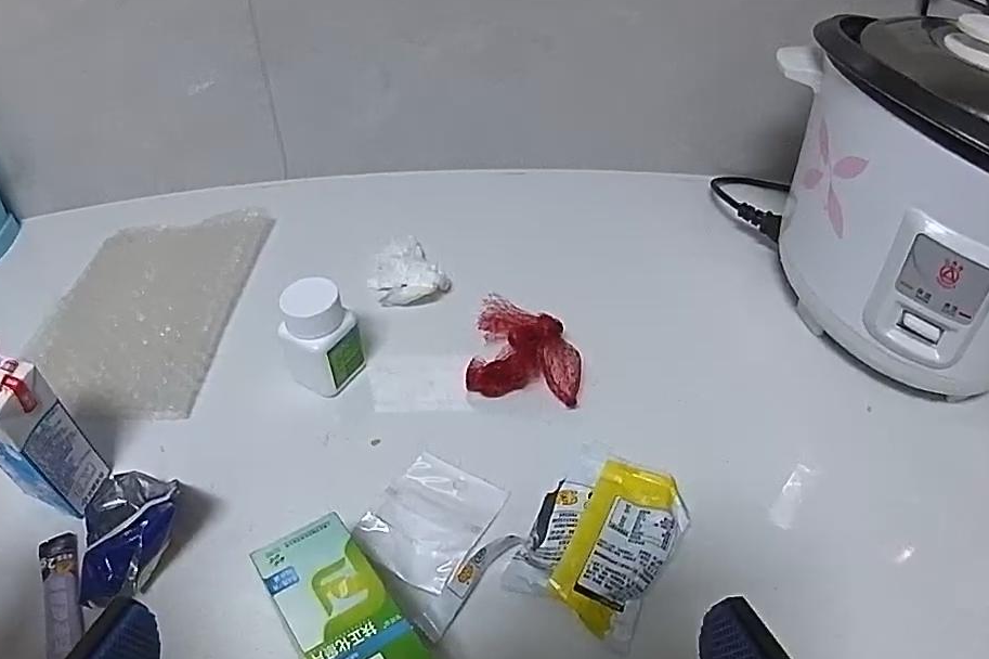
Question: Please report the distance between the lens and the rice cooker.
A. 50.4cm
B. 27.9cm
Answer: B

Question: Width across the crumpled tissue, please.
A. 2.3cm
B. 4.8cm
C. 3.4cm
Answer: B

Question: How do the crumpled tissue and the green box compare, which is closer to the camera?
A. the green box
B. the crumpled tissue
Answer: A

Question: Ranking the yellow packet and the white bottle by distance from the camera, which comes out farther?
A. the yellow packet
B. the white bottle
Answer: B

